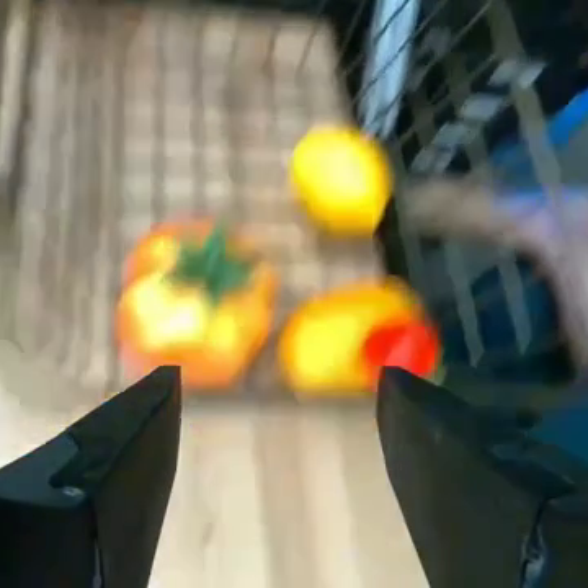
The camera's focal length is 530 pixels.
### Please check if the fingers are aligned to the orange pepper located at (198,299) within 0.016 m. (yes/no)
no

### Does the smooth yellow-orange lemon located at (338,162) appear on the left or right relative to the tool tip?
That's right.

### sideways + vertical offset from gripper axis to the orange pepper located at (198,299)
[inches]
Shift 1.0 in left and 1.0 in down.

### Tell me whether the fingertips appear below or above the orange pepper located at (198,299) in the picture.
The fingertips appear below the orange pepper located at (198,299) in the picture.

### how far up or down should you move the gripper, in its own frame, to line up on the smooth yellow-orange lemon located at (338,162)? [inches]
Go 1.1 in up.

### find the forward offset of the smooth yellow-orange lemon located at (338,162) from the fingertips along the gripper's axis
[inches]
Roughly 8.1 in ahead of the tips.

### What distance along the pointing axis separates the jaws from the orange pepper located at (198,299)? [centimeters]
I'd say 12.7 cm.

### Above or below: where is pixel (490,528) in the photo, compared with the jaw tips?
In the photo, pixel (490,528) is below the jaw tips.

